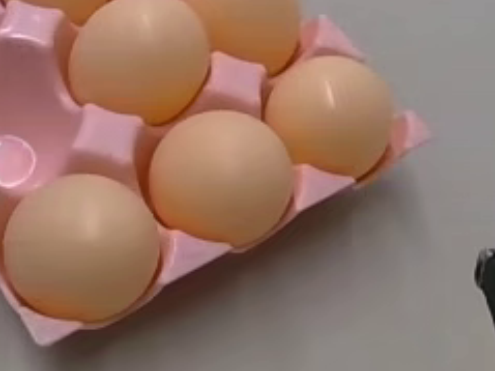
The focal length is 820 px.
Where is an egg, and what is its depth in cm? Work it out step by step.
Location: (83, 235)
Opposite edges: (3, 248), (158, 248)
Span in pixels = 158 - 3 = 155 px
Real span ≈ 3.9 cm
Distance from the camera = focal length · real span / span in pixels = 820 · 3.9 / 155 = 20.6 cm
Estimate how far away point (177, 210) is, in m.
0.22
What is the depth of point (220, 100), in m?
0.24
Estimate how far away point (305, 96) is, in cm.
23.4
